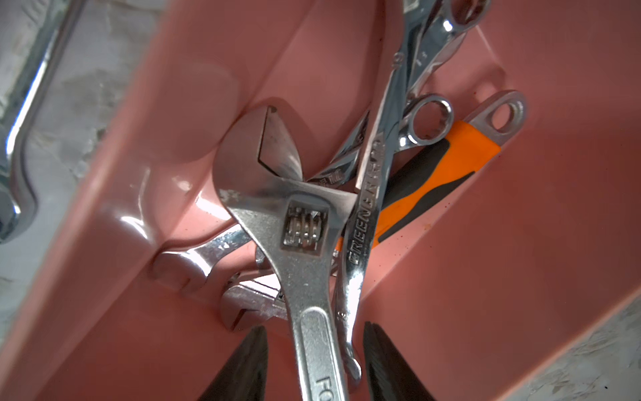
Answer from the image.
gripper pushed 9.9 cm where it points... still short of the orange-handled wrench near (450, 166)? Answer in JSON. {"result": false}
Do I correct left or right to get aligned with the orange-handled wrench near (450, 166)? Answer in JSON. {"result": "right"}
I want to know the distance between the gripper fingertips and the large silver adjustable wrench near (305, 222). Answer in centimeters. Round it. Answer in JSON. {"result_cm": 4}
